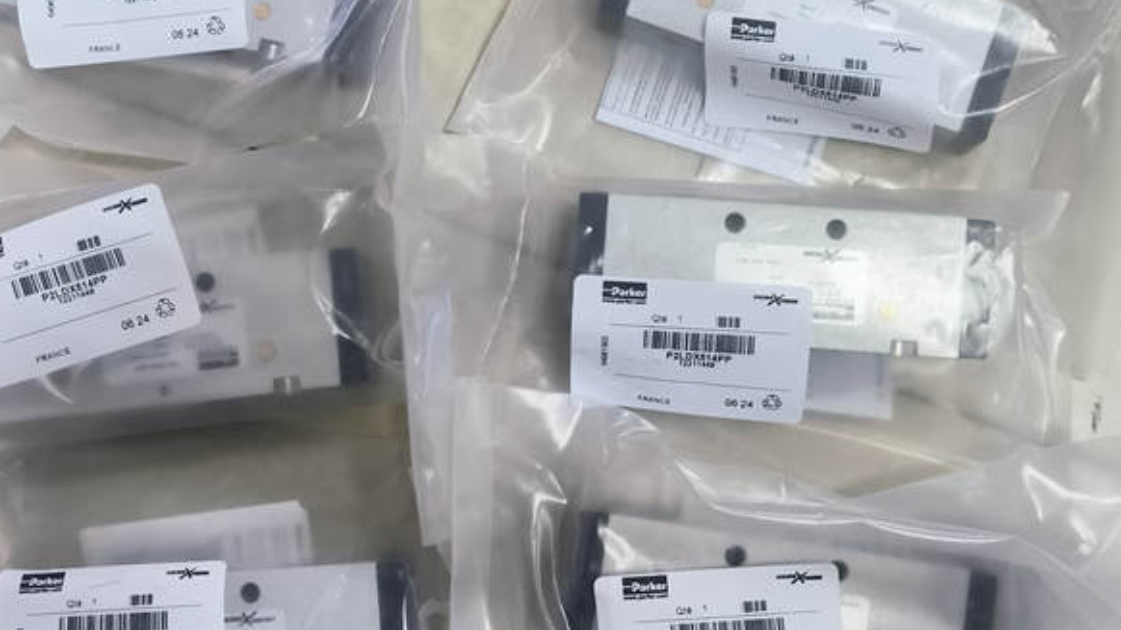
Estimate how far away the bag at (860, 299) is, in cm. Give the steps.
Edges: (404, 358), (1055, 320)
Real span ~ 23.8 cm
Span in pixels = sqrt((1055 - 404)**2 + (358 - 320)**2) = 652 px
Focal length ~ 1400 px
Distance = focal length * real span / span in pixels = 1400 * 23.8 / 652 = 51.1 cm
